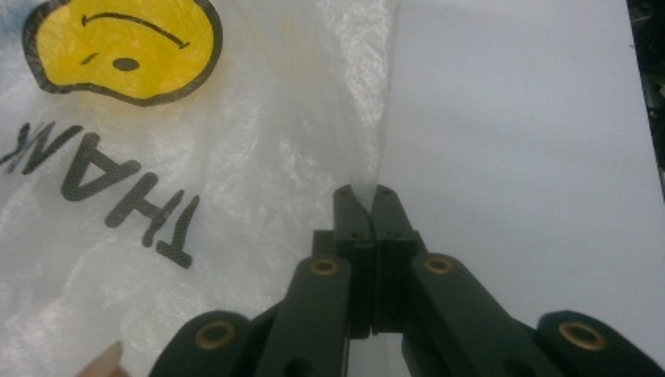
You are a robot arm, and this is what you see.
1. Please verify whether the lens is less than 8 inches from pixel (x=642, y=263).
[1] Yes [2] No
1
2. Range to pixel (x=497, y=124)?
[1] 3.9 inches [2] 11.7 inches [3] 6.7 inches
3
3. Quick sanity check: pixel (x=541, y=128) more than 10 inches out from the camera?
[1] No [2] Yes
1
